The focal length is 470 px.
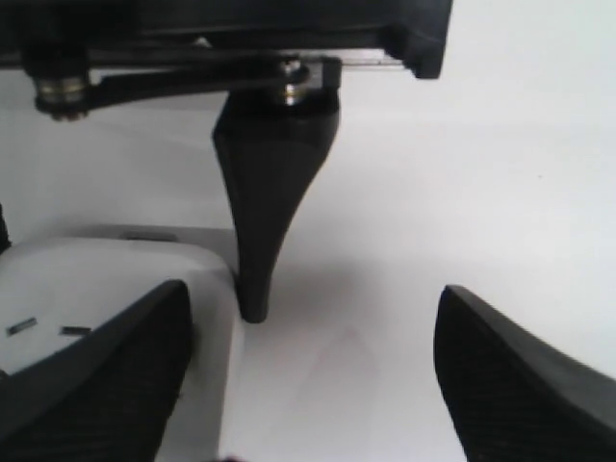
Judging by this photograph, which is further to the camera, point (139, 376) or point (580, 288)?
point (580, 288)

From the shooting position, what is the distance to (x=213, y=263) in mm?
123

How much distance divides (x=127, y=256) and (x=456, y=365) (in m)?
0.084

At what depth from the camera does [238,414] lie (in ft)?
0.450

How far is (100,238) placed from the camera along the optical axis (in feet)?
0.454

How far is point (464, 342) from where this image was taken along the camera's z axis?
0.102m

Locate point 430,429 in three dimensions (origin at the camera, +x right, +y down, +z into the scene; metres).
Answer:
(0.036, 0.064, 0.139)

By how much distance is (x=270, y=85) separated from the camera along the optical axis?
84 millimetres

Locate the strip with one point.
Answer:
(75, 331)

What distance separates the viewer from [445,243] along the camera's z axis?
0.153m

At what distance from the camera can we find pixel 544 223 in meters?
0.155

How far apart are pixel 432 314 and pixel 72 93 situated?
11.6cm

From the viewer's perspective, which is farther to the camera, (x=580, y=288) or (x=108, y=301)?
(x=580, y=288)

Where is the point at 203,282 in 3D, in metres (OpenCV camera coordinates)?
(-0.026, 0.018, 0.120)

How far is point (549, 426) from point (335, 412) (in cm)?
7.9

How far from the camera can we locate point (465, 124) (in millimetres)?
164

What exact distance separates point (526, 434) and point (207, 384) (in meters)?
0.071

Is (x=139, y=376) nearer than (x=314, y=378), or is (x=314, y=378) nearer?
(x=139, y=376)
